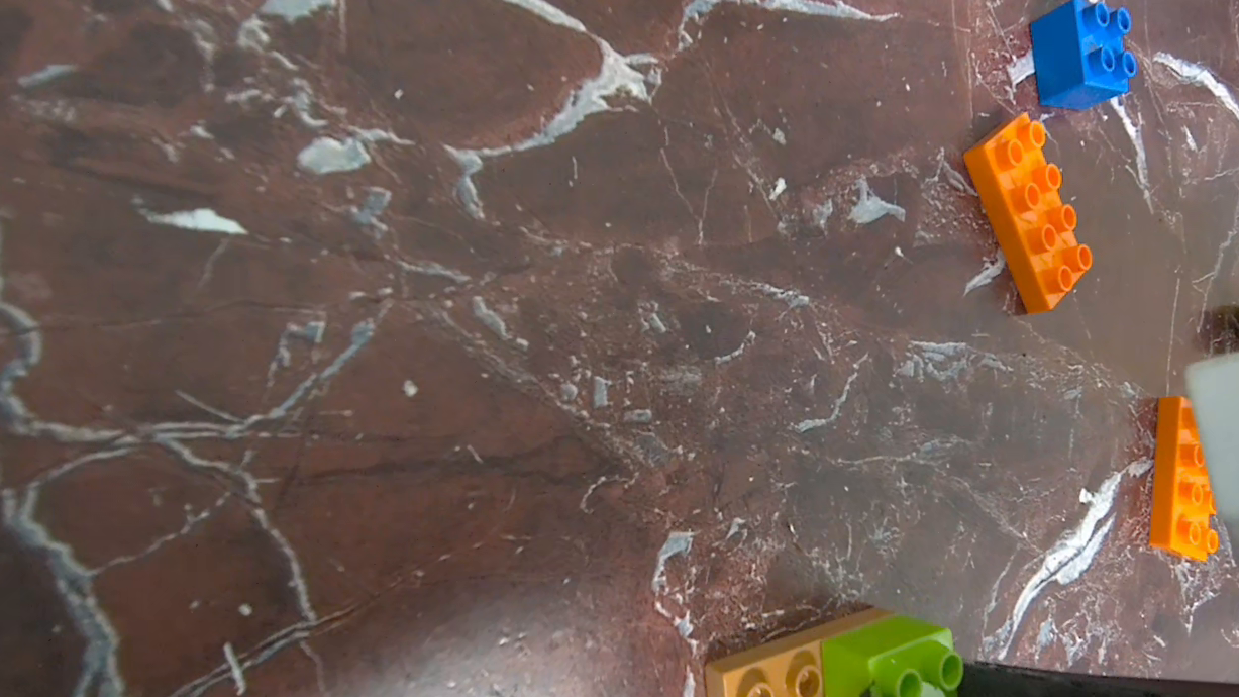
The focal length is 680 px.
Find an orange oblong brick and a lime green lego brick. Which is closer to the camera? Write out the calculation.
Orange oblong brick: pixel (1018, 181), depth ≈ 25.0 cm
Lime green lego brick: pixel (897, 661), depth ≈ 17.8 cm
Comparison: 17.8 < 25.0
Answer: lime green lego brick
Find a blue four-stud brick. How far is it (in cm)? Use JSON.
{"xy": [1086, 68], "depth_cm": 26.1}
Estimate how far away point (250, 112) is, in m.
0.14
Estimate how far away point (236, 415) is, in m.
0.13
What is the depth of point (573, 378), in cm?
16.7
